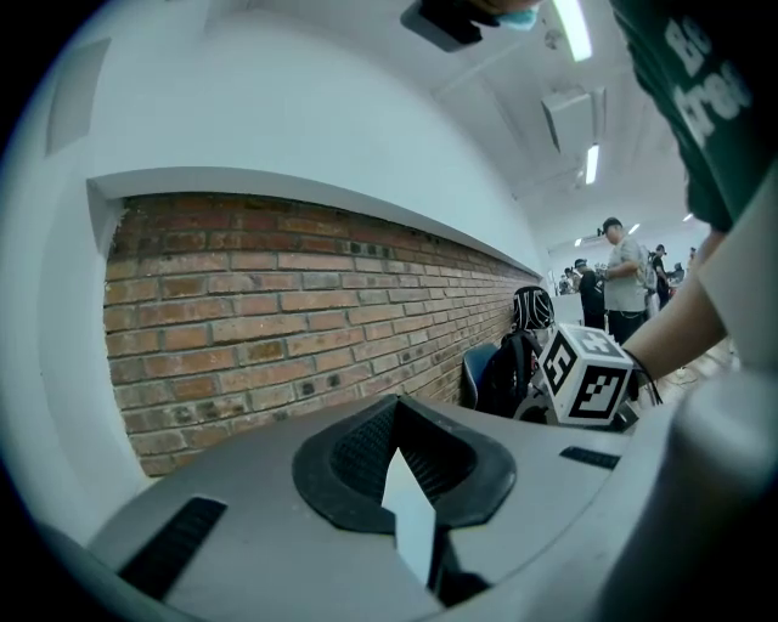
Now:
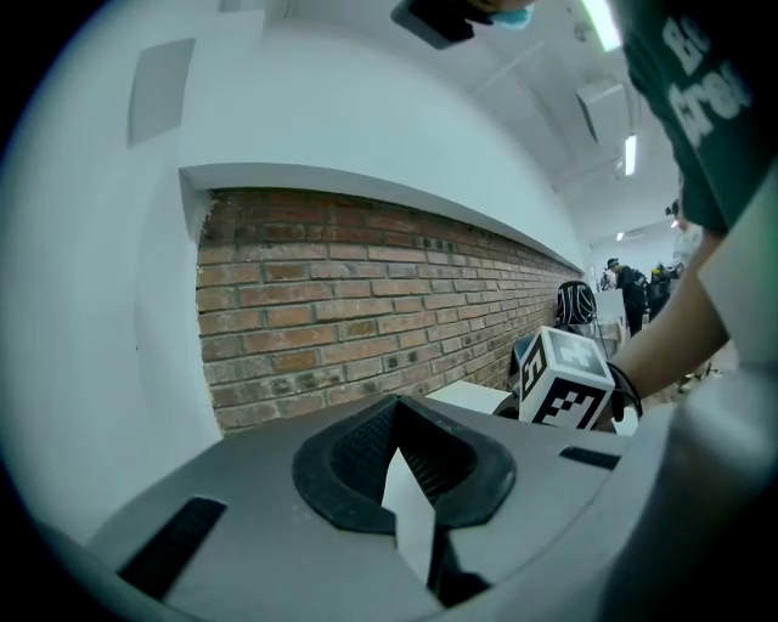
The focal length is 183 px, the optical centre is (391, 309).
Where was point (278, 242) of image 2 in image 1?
[178, 253]
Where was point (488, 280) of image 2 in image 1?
[432, 288]
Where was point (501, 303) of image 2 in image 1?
[448, 312]
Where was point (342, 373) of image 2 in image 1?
[246, 402]
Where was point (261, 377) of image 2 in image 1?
[164, 403]
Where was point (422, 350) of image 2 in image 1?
[346, 372]
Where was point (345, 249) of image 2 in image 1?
[250, 258]
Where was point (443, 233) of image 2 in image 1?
[377, 237]
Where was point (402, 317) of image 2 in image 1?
[319, 335]
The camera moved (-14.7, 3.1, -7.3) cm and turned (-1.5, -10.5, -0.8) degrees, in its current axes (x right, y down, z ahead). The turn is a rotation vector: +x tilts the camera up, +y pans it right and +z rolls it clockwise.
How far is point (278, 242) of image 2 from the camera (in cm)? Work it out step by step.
Match in image 1: (178, 253)
Lens distortion: too large to triangulate
Depth: about 43.7 cm
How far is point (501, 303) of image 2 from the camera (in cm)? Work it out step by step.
Match in image 1: (448, 312)
Lens distortion: too large to triangulate
Depth: about 91.1 cm
